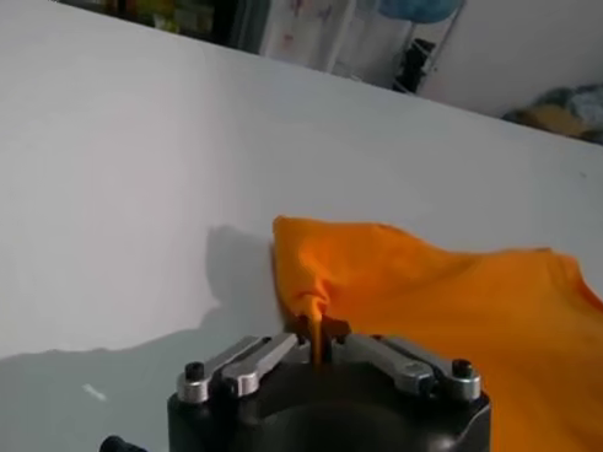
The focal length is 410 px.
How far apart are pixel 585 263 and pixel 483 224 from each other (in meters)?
0.116

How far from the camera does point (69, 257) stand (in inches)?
8.62

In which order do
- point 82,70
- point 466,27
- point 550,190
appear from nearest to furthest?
point 82,70 → point 550,190 → point 466,27

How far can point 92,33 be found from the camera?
441 mm

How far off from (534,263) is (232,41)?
1535 mm

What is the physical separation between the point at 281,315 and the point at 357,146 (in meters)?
0.250

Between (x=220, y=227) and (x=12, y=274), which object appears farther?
(x=220, y=227)

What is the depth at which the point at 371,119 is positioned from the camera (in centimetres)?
51.6

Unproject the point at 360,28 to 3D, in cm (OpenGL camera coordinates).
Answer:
(26.0, 87.2, -180.8)

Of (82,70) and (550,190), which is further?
(550,190)

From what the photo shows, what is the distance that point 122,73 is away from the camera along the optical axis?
39.6 centimetres

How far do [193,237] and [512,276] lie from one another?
0.760 ft

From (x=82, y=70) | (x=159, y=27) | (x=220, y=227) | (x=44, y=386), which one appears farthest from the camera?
(x=159, y=27)

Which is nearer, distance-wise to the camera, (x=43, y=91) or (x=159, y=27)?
(x=43, y=91)

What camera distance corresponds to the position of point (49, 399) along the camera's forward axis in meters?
0.164

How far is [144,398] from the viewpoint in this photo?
178 mm

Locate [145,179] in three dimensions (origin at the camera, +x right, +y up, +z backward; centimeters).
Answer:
(-11.2, 3.3, -28.9)

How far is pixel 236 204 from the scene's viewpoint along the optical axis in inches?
11.92

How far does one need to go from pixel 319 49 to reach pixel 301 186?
1.300m

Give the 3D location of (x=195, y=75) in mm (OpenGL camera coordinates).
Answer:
(-117, 166, -448)

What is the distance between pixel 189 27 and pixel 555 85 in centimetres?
194.5

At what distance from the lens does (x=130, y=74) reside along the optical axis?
1.313 ft

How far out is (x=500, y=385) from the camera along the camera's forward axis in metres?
0.256
